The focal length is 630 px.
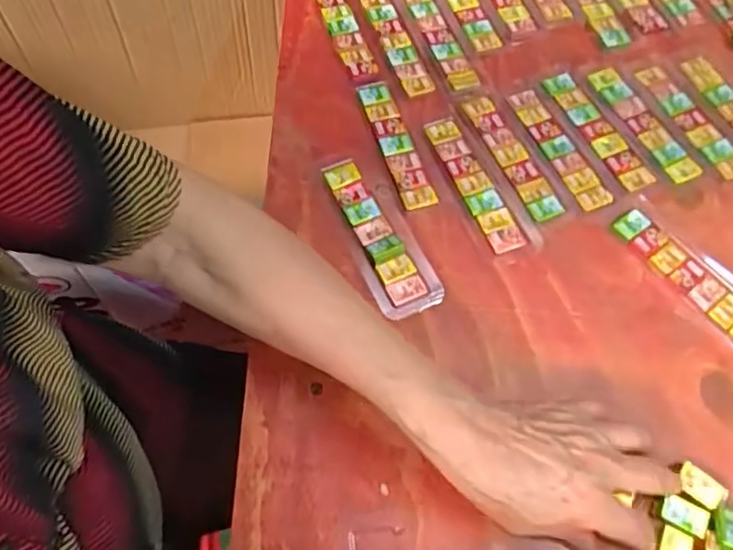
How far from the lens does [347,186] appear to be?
473mm

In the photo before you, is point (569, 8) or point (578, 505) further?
point (569, 8)

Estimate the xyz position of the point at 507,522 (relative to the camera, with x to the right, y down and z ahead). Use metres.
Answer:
(0.076, 0.134, 0.355)

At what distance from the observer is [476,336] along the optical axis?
435mm

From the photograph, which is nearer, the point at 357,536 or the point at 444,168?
the point at 357,536

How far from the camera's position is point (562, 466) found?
344 millimetres

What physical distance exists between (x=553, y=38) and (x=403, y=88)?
14.9cm

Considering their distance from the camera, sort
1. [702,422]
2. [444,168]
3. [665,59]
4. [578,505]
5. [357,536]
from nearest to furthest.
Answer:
1. [578,505]
2. [357,536]
3. [702,422]
4. [444,168]
5. [665,59]

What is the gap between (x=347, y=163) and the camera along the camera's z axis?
1.569ft

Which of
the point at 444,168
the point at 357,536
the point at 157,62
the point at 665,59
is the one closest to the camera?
the point at 357,536

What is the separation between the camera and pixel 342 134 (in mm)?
492

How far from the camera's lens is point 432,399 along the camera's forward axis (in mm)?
345

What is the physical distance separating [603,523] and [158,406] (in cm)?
34.2

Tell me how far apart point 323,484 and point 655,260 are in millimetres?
281

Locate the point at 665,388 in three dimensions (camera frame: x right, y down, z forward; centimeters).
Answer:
(19.8, 7.5, 43.3)

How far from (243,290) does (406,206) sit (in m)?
0.17

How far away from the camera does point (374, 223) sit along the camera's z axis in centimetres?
45.7

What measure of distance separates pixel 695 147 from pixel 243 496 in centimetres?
42.9

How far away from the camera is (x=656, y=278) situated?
0.46 metres

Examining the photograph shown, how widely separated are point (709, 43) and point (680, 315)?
10.44 inches

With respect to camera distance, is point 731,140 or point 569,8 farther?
point 569,8

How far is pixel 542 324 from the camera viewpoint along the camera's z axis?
0.45m

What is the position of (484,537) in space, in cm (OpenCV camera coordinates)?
(7.0, 15.7, 38.8)
